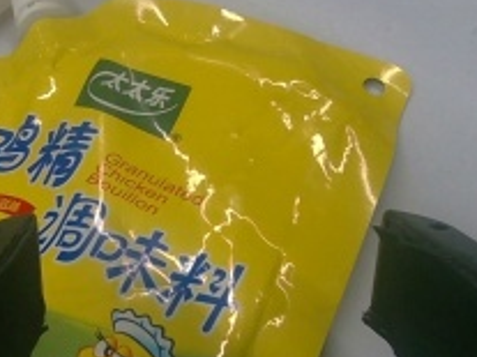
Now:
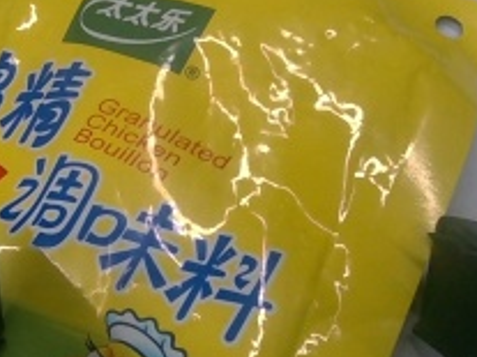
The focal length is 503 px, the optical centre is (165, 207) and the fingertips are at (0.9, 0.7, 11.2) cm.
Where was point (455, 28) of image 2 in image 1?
[378, 88]
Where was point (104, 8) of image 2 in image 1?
[107, 80]
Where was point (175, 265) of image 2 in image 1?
[164, 276]
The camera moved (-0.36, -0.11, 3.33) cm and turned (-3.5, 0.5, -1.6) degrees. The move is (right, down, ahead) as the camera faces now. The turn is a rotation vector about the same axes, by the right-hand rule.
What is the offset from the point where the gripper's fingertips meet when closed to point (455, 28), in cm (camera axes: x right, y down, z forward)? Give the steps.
Match in image 1: (378, 88)
Lens distortion: small
Without the rotation = (378, 88) rotated by (3.5, -0.5, 1.6) degrees = (380, 62)
Parallax in x = 380 - 455 = -75 px
Pixels from centre = 380 - 165 = 215 px
Depth = (focal length * move right - pixels from centre * move ahead) / parallax = (503 * (-0.36) - 215 * 3.33) / (-75) = (-181.08 - 715.95) / (-75) = -897.03 / (-75) = 12.0 cm
Right of the camera = (x - centre x) * depth / focal length = (455 - 165) * 12.0 / 503 = 6.9 cm
Down from the camera = (y - centre y) * depth / focal length = (28 - 207) * 12.0 / 503 = -4.3 cm
Offset = (right, down, depth) - fingertips = (6.9, -4.3, 12.0) - (0.9, 0.7, 11.2) = (6.0, -5.0, 0.8) cm
If I closed now, would that point be between the fingertips? no
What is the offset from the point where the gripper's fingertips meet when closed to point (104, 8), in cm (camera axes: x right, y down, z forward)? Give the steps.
Match in image 1: (107, 80)
Lens distortion: small
Without the rotation = (107, 80) rotated by (3.5, -0.5, 1.6) degrees = (106, 45)
Parallax in y = 45 - 8 = 37 px
Pixels from centre = 45 - 207 = -162 px
Depth = (focal length * move down - pixels from centre * move ahead) / parallax = (503 * (-0.11) - (-162) * 3.33) / 37 = (-55.33 - (-539.46)) / 37 = 484.13 / 37 = 13.1 cm
Right of the camera = (x - centre x) * depth / focal length = (104 - 165) * 13.1 / 503 = -1.6 cm
Down from the camera = (y - centre y) * depth / focal length = (8 - 207) * 13.1 / 503 = -5.2 cm
Offset = (right, down, depth) - fingertips = (-1.6, -5.2, 13.1) - (0.9, 0.7, 11.2) = (-2.5, -5.9, 1.9) cm
If I closed now, would that point be between the fingertips? no
